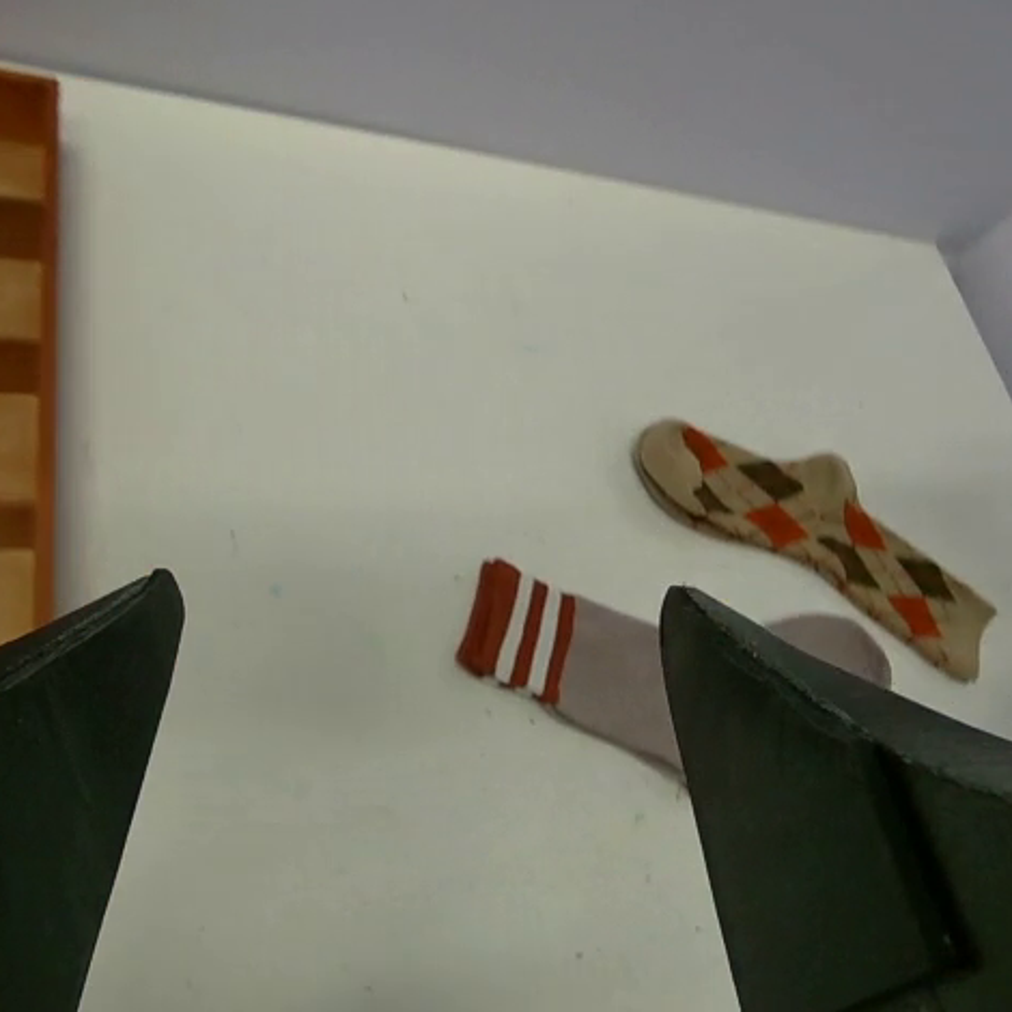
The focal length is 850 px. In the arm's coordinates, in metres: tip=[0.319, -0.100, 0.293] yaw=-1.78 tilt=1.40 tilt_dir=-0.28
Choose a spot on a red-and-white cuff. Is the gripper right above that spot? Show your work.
Red-and-white cuff: pixel (519, 634)
Going straight down, the gripper lands at: (198, 819)
Error right in the picture ≈ 0.160 m
Error up in the picture ≈ 0.110 m
Picture right, in the arm's axes = (cos(yaw), sin(yaw)) = (cos(-1.78), sin(-1.78)) = (-0.208, -0.978)
Picture up, in the arm's axes = (-sin(yaw), cos(yaw)) = (0.978, -0.208)
Move = error right · picture right + error up · picture up = 0.160 · (-0.208, -0.978) + 0.110 · (0.978, -0.208) = (0.074, -0.179) m
New position = tip + move = (0.319, -0.100) + (0.074, -0.179) = (0.393, -0.279) m
Distance to move = √(0.074² + (-0.179)²) = 0.194 m
Lined up (within 0.02 m)? 0.194 ≥ 0.02, so no
